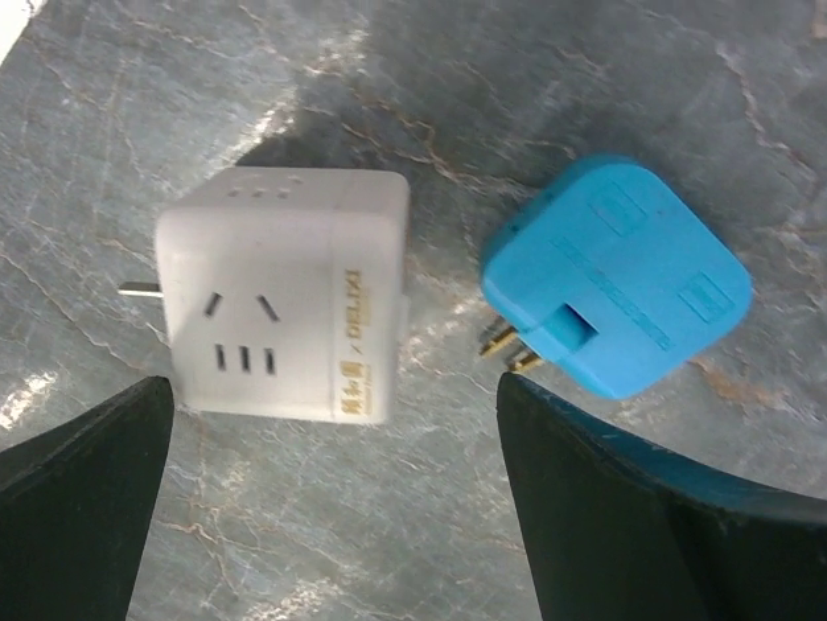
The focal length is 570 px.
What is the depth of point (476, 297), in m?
0.187
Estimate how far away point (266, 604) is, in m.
0.275
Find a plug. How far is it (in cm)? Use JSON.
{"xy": [616, 287], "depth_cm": 16.1}
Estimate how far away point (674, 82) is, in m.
0.150
